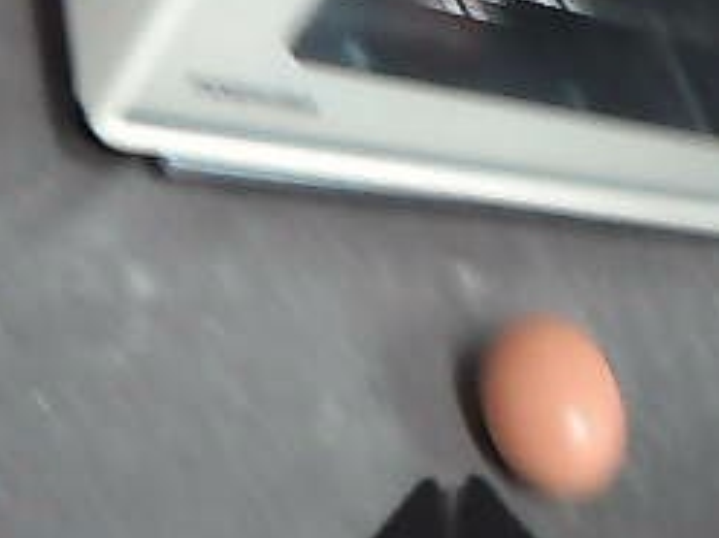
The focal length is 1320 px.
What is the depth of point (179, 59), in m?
0.363
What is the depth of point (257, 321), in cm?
40.7
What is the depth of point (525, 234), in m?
0.502
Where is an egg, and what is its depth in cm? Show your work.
Location: (551, 408)
Opposite edges: (510, 324), (595, 493)
Size in the image = sqrt((595 - 510)^2 + (493 - 324)^2) = 189 px
True size: about 6.0 cm
Depth = focal length * true size / size in the image = 1320 * 6.0 / 189 = 41.9 cm
